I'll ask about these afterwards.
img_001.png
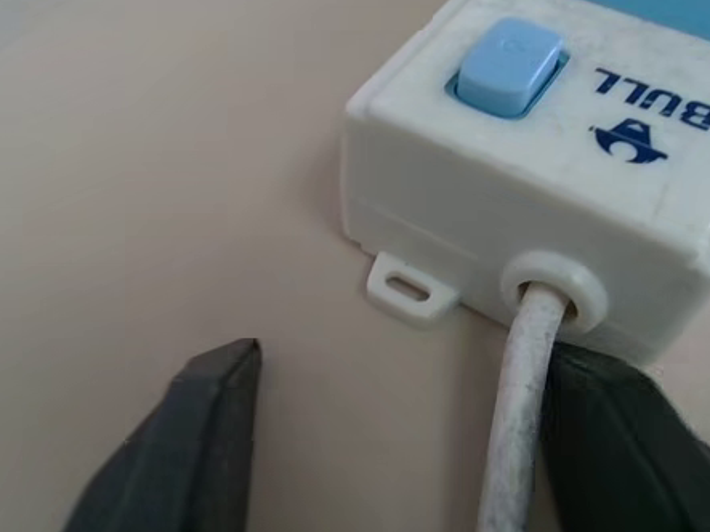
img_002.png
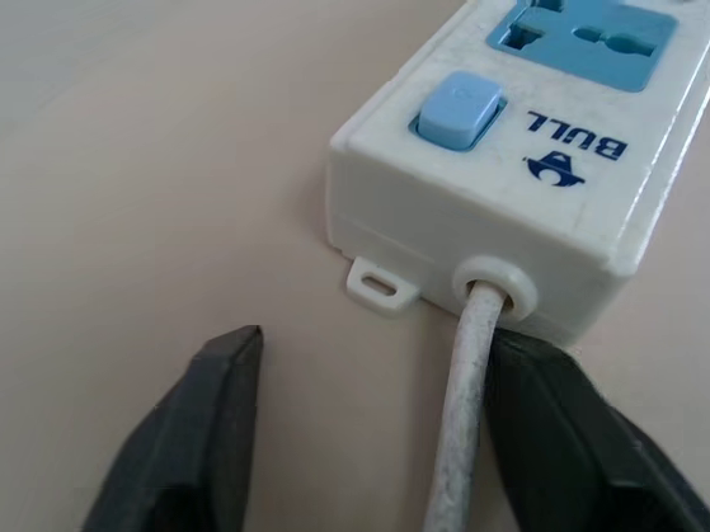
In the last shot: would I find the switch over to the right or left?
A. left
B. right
B. right
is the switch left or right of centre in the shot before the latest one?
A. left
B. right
B. right
